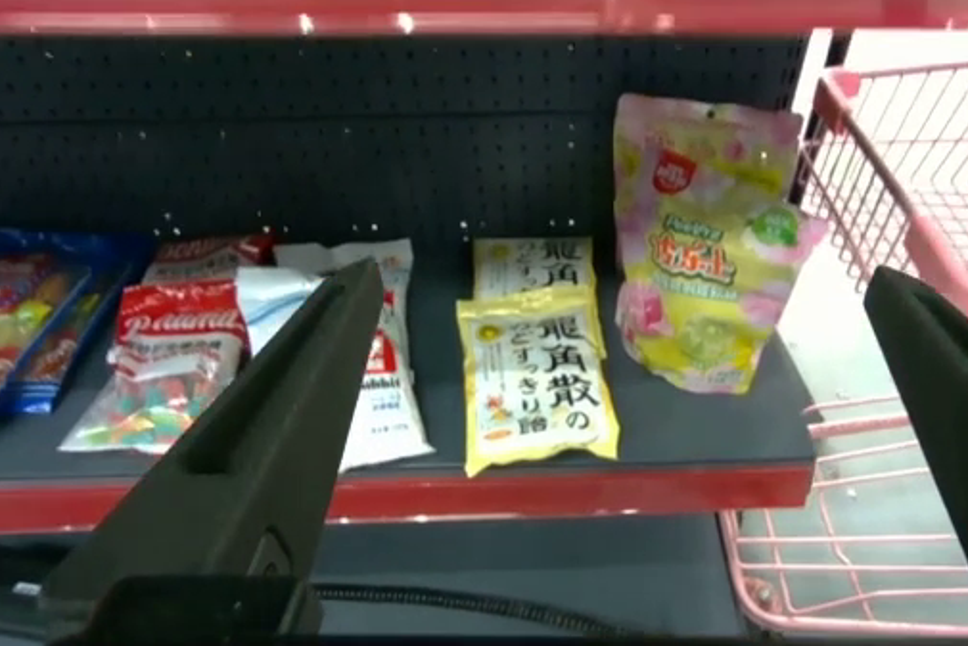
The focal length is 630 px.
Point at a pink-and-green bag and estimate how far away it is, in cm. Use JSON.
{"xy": [708, 244], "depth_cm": 49.7}
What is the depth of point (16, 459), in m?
0.521
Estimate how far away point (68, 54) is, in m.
0.542
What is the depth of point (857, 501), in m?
0.974
